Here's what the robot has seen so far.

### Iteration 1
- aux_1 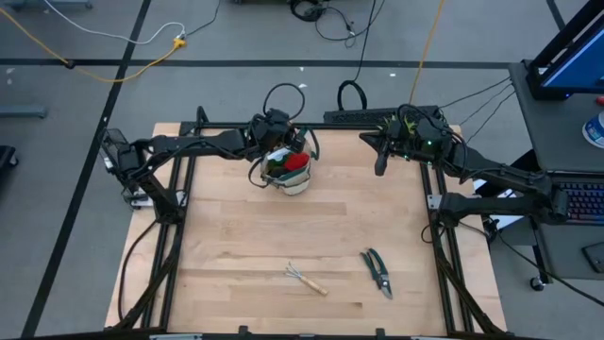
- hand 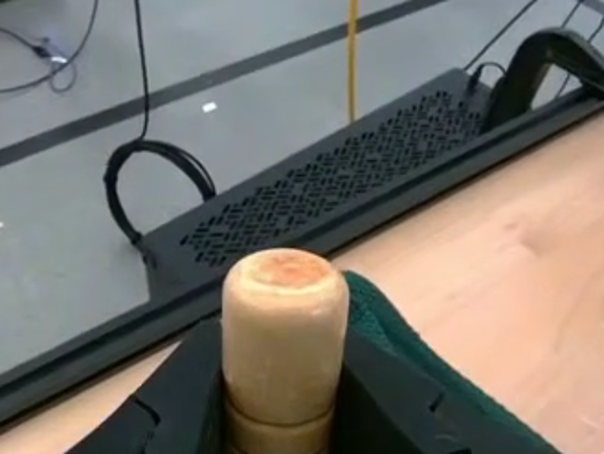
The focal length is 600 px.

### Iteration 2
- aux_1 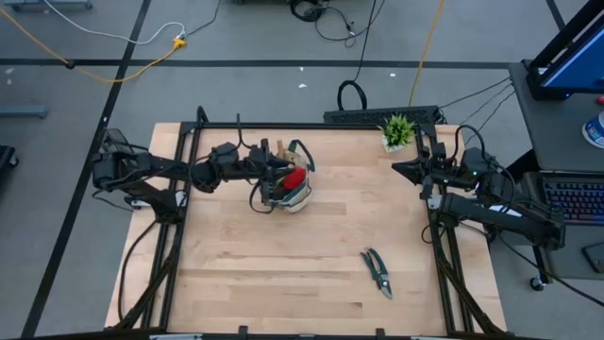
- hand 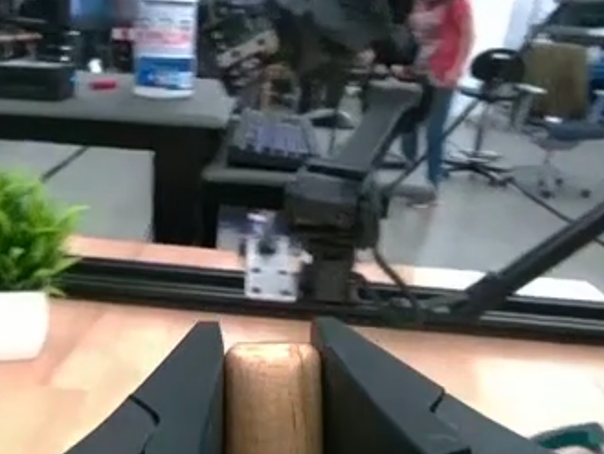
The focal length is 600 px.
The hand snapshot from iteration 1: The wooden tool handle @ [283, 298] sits 8cm from the camera.
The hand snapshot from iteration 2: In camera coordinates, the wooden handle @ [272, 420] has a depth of 9cm.
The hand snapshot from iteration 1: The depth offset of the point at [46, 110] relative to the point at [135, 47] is -25cm.
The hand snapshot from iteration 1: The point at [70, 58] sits 184cm from the camera.
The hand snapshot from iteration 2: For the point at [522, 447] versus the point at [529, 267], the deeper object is the point at [529, 267].
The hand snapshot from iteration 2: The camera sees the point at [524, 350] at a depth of 61cm.
